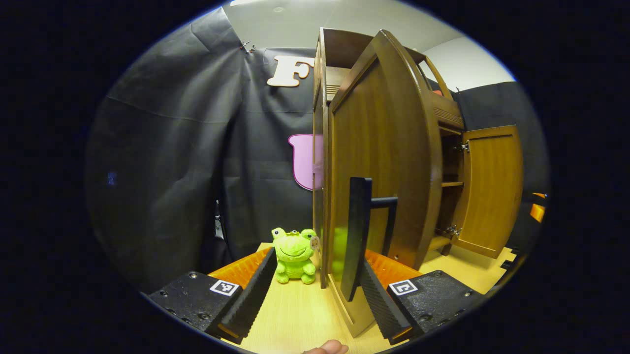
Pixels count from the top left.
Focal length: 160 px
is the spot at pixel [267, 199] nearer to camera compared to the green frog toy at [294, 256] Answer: no
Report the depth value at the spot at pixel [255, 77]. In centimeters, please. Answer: Approximately 64.9 cm.
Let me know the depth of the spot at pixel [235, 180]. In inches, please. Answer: 24.4 in, roughly.
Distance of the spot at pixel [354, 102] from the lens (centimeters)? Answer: 22.6 cm or so.
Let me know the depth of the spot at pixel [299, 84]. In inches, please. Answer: It's about 26.6 in away.
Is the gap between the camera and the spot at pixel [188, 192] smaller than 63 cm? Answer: yes
